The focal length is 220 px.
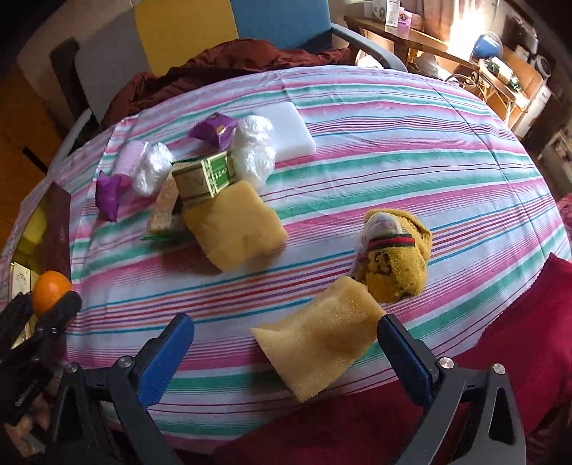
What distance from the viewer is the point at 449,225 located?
18.3 cm

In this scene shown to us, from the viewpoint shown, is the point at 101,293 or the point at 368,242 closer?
the point at 368,242

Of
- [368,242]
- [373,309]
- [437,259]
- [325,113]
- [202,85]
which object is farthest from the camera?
[202,85]

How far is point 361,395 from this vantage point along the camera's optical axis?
0.13 m

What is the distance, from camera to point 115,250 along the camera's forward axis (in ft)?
0.66

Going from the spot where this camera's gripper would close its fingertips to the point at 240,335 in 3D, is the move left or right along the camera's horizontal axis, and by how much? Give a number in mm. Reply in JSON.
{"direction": "left", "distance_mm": 36}

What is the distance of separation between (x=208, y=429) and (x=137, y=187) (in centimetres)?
25.8

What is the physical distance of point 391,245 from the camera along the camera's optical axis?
126 millimetres

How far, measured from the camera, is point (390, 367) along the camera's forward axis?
142mm

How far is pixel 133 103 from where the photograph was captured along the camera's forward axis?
390 mm

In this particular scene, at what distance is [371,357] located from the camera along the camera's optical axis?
14.7cm

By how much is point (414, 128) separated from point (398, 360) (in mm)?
309

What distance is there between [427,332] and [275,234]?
0.503ft

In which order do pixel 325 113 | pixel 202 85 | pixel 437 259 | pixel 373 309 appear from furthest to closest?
pixel 202 85, pixel 325 113, pixel 437 259, pixel 373 309

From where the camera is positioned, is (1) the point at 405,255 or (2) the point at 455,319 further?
(2) the point at 455,319

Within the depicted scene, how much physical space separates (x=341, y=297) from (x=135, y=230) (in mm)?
227

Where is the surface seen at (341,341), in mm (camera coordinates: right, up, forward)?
(31, -50, 112)

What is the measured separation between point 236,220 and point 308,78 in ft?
1.06

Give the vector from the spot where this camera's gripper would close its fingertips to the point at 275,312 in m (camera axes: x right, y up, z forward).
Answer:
(-0.008, -0.012, 0.038)

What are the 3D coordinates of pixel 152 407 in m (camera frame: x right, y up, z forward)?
(-0.124, -0.146, 0.138)

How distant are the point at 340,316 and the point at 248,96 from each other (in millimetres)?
344

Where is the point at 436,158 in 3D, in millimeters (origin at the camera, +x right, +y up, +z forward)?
(198, 120, 219)

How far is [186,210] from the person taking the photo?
0.17 meters

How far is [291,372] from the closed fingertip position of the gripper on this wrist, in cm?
3.7

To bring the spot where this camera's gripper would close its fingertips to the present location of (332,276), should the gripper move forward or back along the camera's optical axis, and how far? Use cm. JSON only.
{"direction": "forward", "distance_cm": 4.6}

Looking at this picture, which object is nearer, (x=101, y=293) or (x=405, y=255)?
(x=405, y=255)

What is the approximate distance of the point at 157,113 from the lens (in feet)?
1.00
